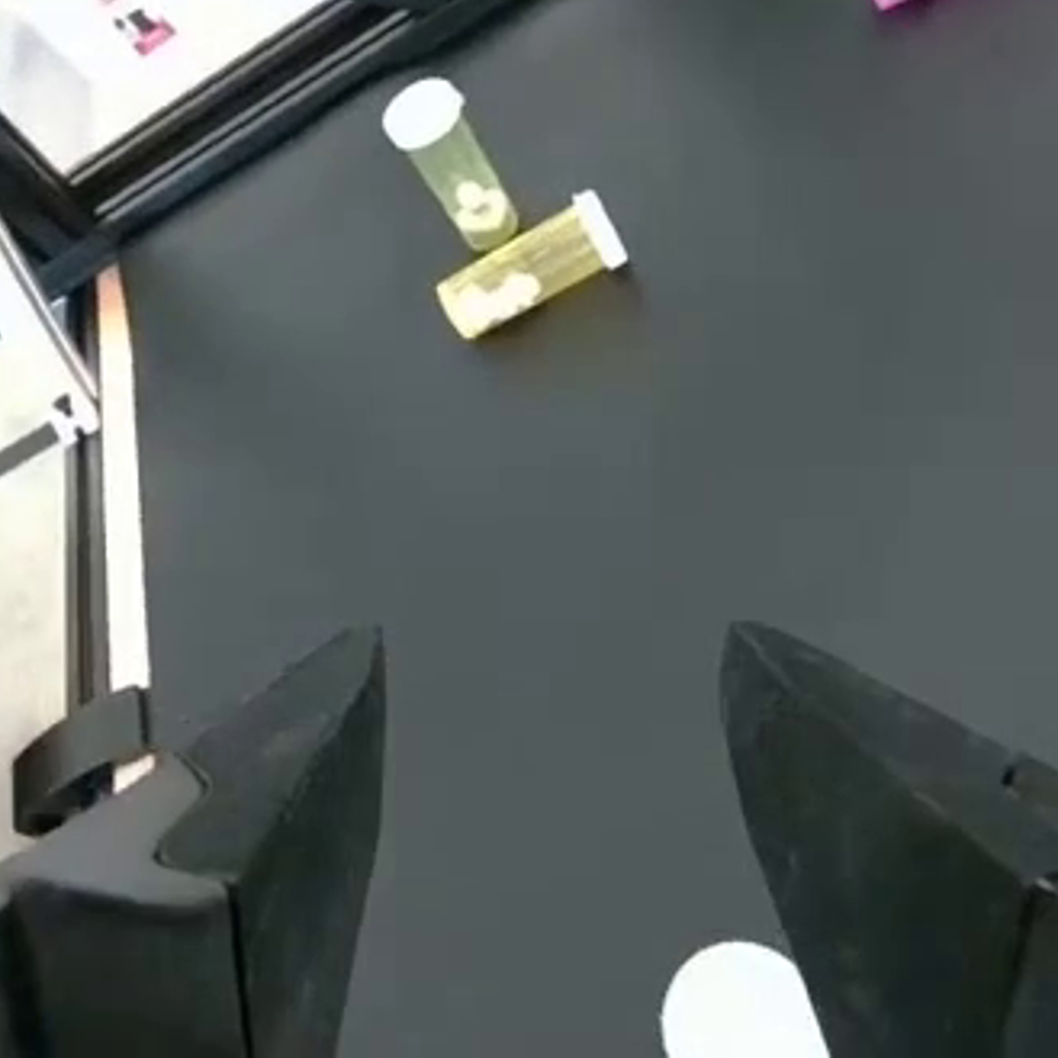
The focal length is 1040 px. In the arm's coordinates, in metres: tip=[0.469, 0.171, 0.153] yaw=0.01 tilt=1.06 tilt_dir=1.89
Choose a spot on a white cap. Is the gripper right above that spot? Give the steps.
White cap: pixel (734, 1004)
Spot straight below the gripper: (856, 944)
Offset right in the picture ≈ -0.011 m
Offset up in the picture ≈ -0.019 m
Picture right, in the arm's axes = (cos(yaw), sin(yaw)) = (cos(0.01), sin(0.01)) = (1.000, 0.010)
Picture up, in the arm's axes = (-sin(yaw), cos(yaw)) = (-0.010, 1.000)
Move = offset right × picture right + offset up × picture up = -0.011 × (1.000, 0.010) + (-0.019) × (-0.010, 1.000) = (-0.011, -0.019) m
New position = tip + move = (0.469, 0.171) + (-0.011, -0.019) = (0.458, 0.152) m
Distance to move = √((-0.011)² + (-0.019)²) = 0.022 m
Lined up (within 0.02 m)? 0.022 ≥ 0.02, so no
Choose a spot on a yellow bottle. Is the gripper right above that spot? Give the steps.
Yellow bottle: pixel (529, 262)
Spot straight below the gripper: (856, 944)
Offset right in the picture ≈ -0.056 m
Offset up in the picture ≈ 0.219 m
Picture right, in the arm's axes = (cos(yaw), sin(yaw)) = (cos(0.01), sin(0.01)) = (1.000, 0.010)
Picture up, in the arm's axes = (-sin(yaw), cos(yaw)) = (-0.010, 1.000)
Move = offset right × picture right + offset up × picture up = -0.056 × (1.000, 0.010) + 0.219 × (-0.010, 1.000) = (-0.058, 0.218) m
New position = tip + move = (0.469, 0.171) + (-0.058, 0.218) = (0.411, 0.389) m
Distance to move = √((-0.058)² + 0.218²) = 0.226 m
Lined up (within 0.02 m)? 0.226 ≥ 0.02, so no
